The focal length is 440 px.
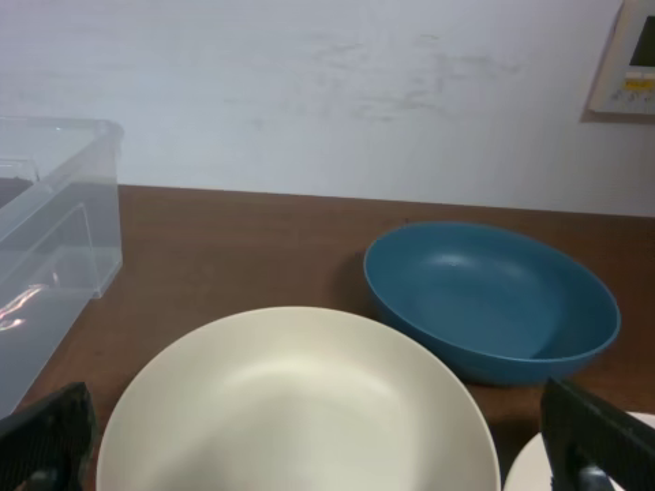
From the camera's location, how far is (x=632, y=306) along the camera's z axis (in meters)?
0.442

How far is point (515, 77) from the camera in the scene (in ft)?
1.791

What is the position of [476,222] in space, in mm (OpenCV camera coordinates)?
(194, -29, 584)

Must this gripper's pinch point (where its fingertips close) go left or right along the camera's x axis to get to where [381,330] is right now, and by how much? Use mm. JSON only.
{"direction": "right", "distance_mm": 42}

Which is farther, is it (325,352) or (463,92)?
(463,92)

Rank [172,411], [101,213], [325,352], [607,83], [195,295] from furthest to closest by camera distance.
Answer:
[607,83]
[195,295]
[101,213]
[325,352]
[172,411]

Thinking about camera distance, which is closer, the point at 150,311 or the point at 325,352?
the point at 325,352

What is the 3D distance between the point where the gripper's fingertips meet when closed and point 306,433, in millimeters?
210

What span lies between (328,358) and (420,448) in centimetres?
8.6

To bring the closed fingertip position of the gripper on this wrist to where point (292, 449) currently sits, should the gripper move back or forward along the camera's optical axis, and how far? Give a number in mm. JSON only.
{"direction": "forward", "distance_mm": 180}

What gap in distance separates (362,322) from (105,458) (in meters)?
0.177

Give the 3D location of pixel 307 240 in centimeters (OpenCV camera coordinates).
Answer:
(-2.3, -0.5, 51.0)

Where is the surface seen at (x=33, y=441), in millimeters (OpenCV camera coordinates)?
(-50, 34, 73)

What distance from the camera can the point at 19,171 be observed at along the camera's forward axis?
1.318 ft

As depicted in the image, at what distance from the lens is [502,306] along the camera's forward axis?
0.425 metres

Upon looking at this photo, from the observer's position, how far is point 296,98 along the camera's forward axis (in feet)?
1.837

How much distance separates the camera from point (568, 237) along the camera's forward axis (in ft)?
1.841

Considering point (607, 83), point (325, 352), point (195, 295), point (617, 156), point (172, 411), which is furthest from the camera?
point (617, 156)

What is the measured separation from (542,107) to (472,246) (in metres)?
0.234

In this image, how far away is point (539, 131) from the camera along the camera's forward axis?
579 mm

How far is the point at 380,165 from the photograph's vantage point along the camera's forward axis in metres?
0.603

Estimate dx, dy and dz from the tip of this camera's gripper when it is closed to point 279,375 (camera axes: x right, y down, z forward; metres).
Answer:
(-0.030, 0.059, 0.223)

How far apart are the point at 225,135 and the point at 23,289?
1.183 feet

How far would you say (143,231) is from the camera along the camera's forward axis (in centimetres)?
50.4

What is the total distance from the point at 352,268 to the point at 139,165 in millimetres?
346

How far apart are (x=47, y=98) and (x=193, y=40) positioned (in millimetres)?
214

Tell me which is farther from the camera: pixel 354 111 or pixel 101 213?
pixel 354 111
